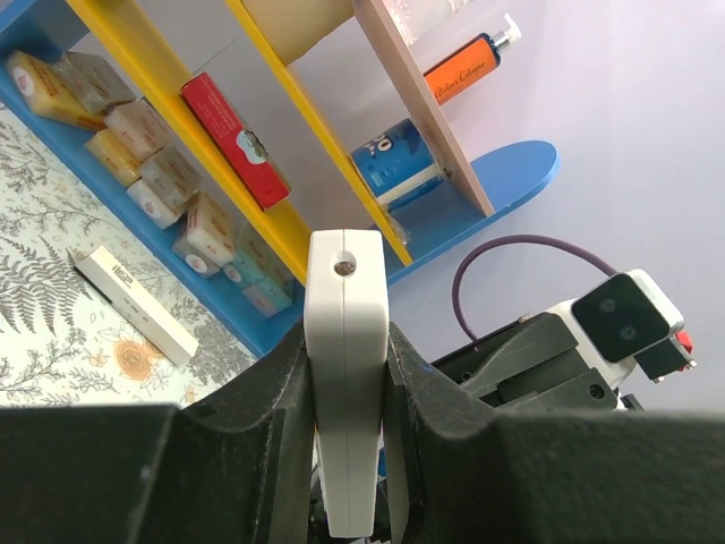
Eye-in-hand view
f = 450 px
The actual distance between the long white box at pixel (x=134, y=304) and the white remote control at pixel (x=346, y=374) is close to 42.0 cm.
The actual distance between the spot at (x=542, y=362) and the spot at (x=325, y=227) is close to 63.9 cm.
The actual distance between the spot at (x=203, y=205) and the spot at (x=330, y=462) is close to 56.2 cm.
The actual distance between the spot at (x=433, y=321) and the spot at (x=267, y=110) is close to 49.5 cm.
